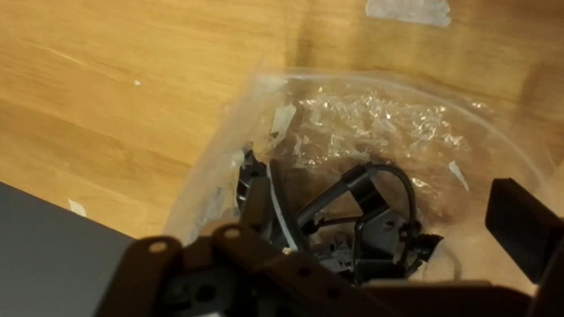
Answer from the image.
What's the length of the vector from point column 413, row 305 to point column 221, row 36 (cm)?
20.3 centimeters
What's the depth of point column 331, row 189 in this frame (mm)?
238 millimeters
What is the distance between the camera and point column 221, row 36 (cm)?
24.7 centimeters
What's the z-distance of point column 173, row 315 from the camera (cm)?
11.0 centimeters
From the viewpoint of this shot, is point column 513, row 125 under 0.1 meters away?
no
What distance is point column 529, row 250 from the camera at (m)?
0.128 meters
